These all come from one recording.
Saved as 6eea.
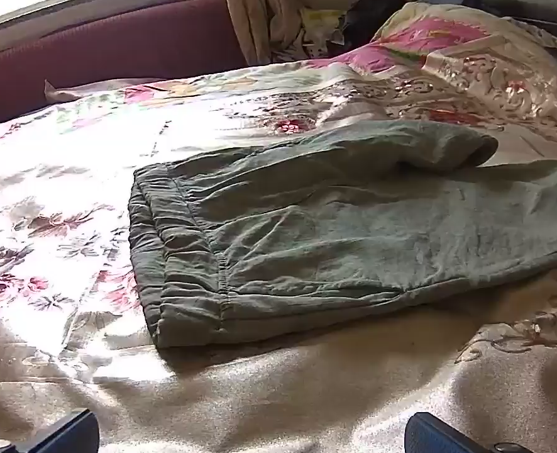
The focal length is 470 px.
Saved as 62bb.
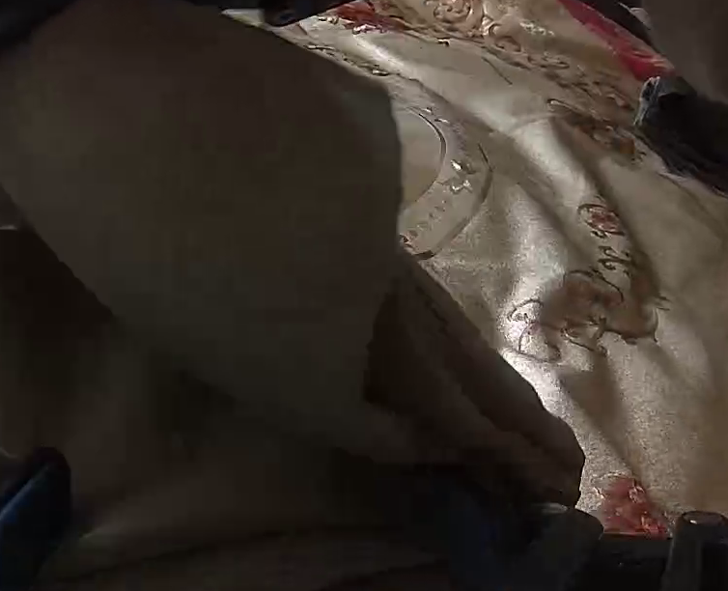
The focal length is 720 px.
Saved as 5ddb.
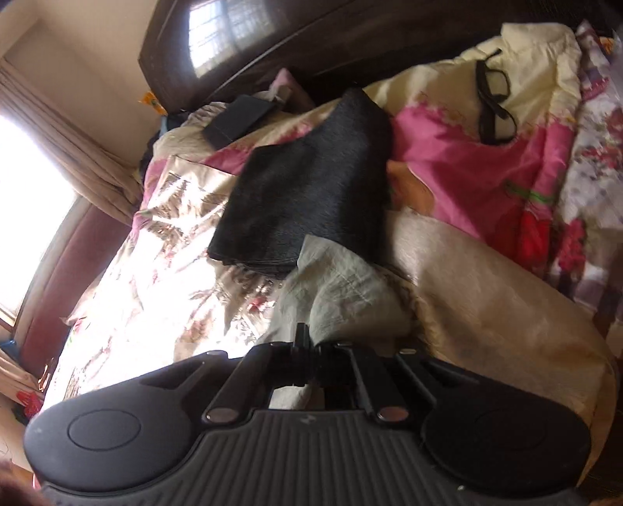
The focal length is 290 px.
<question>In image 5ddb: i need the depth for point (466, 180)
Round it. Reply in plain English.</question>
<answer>The distance between the lens and point (466, 180) is 7 inches.</answer>
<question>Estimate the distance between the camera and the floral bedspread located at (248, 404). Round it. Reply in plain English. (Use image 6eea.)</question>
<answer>From the lens, the floral bedspread located at (248, 404) is about 9 inches away.</answer>
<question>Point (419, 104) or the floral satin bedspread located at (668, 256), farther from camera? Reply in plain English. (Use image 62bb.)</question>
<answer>Between the floral satin bedspread located at (668, 256) and point (419, 104), the one that lies farther from the camera is point (419, 104).</answer>
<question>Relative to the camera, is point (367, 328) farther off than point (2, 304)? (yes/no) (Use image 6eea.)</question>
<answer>no</answer>
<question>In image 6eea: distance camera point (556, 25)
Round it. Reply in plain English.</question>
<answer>Looking through the camera, point (556, 25) is about 39 inches away.</answer>
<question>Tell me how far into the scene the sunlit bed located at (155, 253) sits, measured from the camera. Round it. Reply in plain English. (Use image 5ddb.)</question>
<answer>The depth of the sunlit bed located at (155, 253) is 26 inches.</answer>
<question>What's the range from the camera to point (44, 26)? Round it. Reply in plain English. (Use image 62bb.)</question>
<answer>The depth of point (44, 26) is 4 inches.</answer>
